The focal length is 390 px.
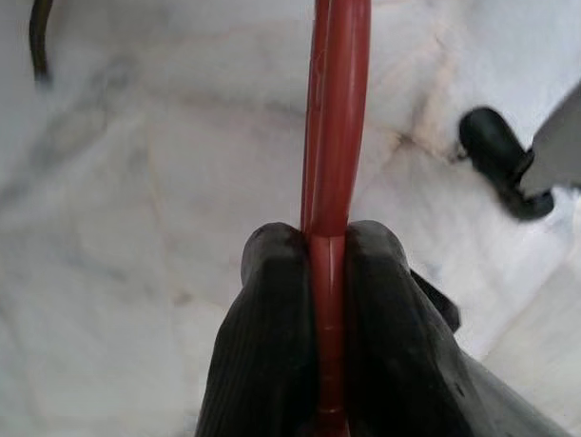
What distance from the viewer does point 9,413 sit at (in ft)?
2.740

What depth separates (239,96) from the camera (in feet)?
2.074

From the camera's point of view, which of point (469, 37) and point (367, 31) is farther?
point (469, 37)

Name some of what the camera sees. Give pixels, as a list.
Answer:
- red hanger (336, 114)

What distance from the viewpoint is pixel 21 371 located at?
820 mm

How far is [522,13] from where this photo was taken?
0.569m

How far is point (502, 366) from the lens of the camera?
0.626 metres

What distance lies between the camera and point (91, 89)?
67.4 cm

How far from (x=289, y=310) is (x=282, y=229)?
0.026 metres

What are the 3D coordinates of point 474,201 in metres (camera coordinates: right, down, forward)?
(0.292, -0.027, 0.604)

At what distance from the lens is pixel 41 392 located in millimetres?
817

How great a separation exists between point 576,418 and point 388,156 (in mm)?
526

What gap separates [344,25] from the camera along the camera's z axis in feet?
0.224

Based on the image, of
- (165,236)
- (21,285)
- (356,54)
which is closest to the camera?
(356,54)

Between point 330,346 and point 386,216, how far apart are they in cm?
56.7

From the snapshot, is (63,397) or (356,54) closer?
(356,54)

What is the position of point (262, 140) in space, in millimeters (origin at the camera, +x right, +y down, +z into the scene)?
(-45, -128, 632)

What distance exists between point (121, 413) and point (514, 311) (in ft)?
2.484
